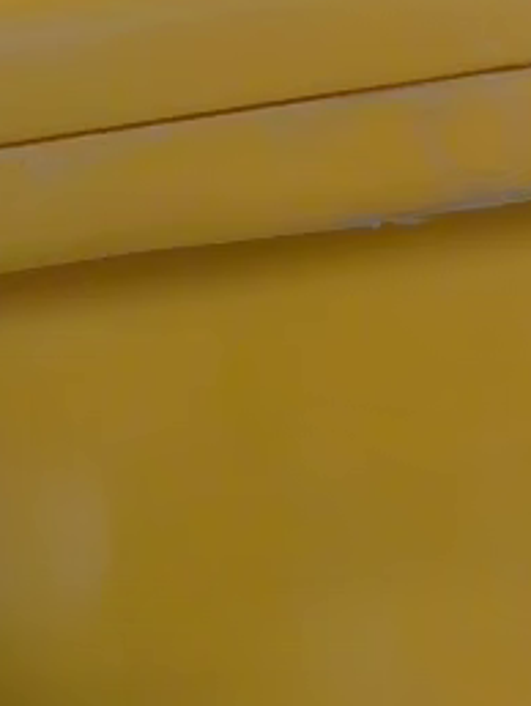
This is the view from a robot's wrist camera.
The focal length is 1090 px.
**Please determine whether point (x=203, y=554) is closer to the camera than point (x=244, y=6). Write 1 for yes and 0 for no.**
0

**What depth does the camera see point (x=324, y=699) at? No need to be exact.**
approximately 0.22 metres

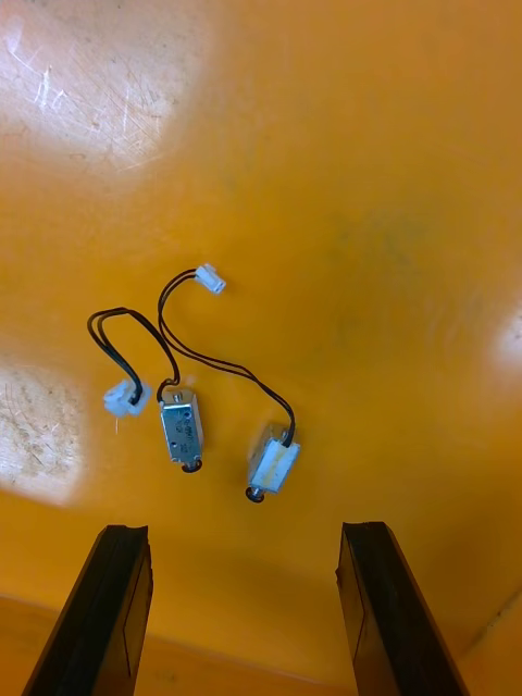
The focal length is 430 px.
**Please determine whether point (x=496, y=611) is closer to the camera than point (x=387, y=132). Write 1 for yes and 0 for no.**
0

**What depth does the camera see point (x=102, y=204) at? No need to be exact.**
approximately 0.12 metres

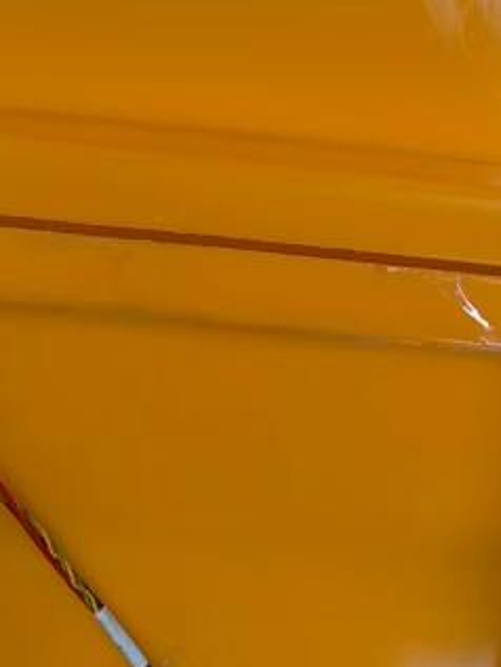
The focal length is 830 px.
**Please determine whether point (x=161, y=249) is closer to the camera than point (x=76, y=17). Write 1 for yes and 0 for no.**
1

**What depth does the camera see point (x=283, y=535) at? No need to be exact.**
approximately 0.25 metres

